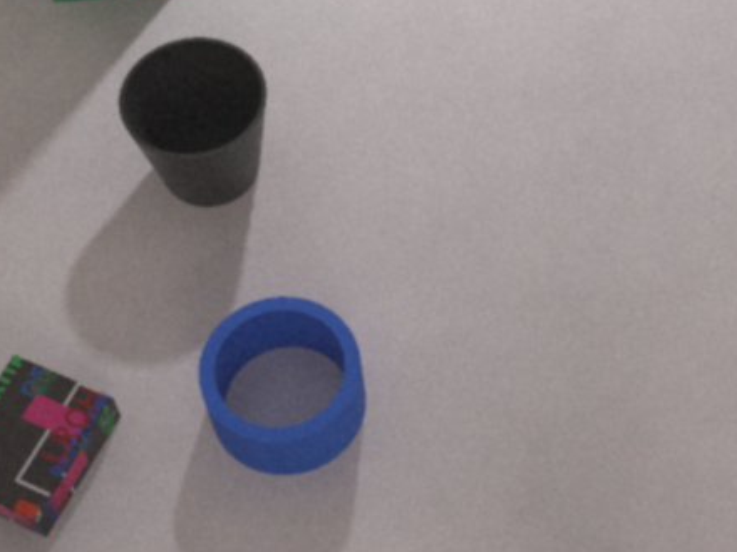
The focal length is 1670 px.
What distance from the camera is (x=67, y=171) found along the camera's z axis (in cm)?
110.6

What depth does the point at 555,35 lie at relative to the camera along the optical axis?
1.137 metres

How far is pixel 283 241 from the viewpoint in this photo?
1.069 m

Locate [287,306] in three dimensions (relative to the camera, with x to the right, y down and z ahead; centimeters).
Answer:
(-4.8, 1.8, 99.0)

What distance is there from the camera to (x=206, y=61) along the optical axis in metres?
1.067

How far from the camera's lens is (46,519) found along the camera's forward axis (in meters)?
0.968

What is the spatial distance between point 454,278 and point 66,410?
0.250 meters

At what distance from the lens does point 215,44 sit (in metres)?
1.054

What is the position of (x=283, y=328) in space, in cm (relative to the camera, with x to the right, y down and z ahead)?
(-5.1, 3.2, 101.0)

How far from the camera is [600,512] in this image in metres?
0.965

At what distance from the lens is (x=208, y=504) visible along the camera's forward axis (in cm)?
98.3
